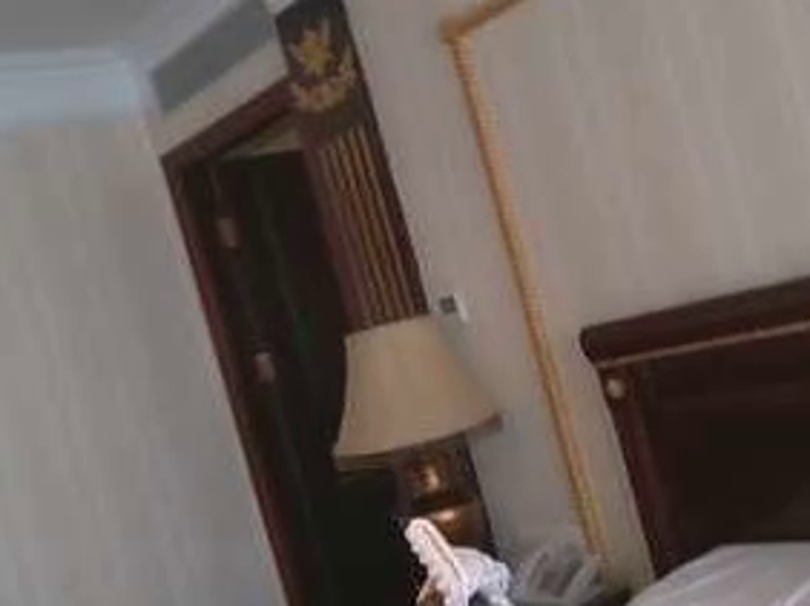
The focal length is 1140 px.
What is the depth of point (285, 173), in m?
3.846
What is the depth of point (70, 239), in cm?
372.5
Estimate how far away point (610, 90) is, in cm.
245.3
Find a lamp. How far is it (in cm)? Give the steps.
Location: (417, 394)
Edges: (344, 423), (470, 431)
Apparent span = √((470 - 344)² + (431 - 423)²) = 126 px
Actual span ≈ 31.7 cm
Depth = focal length × actual span / apparent span = 1140 × 31.7 / 126 = 286.8 cm
